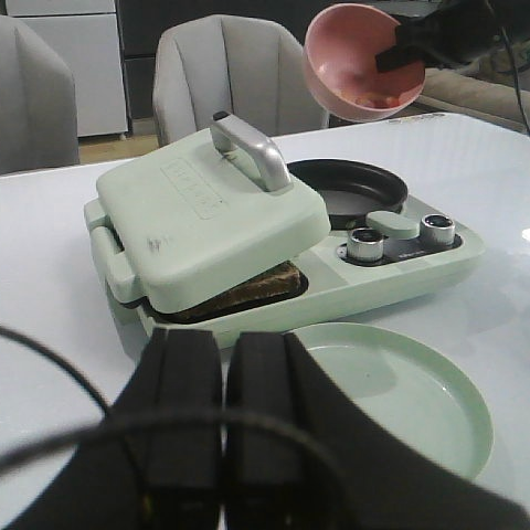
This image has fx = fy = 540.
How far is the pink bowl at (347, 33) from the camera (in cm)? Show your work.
True size ≈ 10.6 cm
Edges: (310, 91), (394, 40)
Size in the image = √((394 − 310)² + (91 − 40)²) = 98 px
Depth = focal length × true size / size in the image = 540 × 10.6 / 98 = 58.4 cm
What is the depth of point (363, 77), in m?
0.594
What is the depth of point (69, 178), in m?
0.858
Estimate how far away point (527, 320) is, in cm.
52.5
